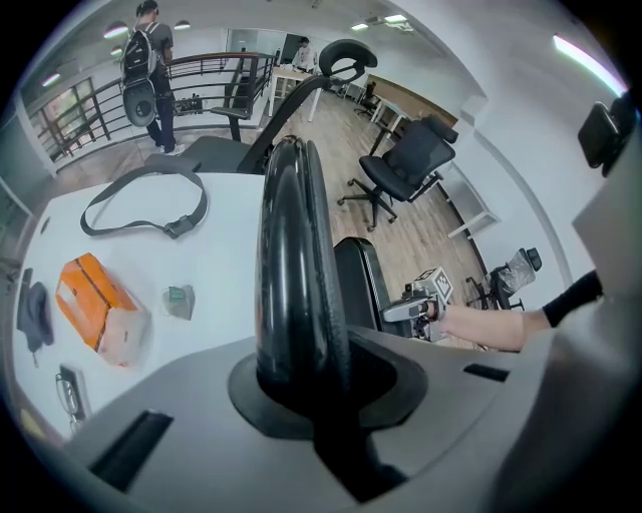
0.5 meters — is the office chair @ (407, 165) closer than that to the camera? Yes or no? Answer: No.
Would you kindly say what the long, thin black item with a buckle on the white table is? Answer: A black strap or belt
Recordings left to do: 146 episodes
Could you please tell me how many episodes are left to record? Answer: There are 146 episodes left to record.
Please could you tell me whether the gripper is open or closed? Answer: Closed
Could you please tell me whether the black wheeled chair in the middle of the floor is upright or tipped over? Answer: Upright
